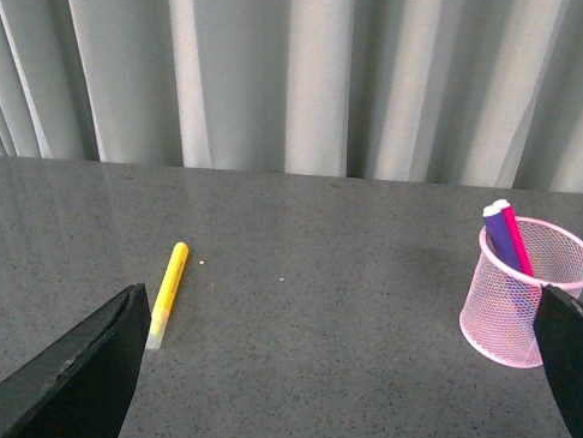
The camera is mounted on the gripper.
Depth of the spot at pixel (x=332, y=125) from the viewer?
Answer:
I'd say 0.627 m.
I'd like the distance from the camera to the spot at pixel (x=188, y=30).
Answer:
It's 0.564 m away.
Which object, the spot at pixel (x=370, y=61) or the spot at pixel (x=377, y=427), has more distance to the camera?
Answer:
The spot at pixel (x=370, y=61) is the more distant one.
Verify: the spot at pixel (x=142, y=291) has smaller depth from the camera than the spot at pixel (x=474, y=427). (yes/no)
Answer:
Yes
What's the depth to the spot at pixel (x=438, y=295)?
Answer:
Somewhere near 0.473 m.
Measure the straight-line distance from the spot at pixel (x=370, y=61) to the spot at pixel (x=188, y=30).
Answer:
Just about 0.231 m.
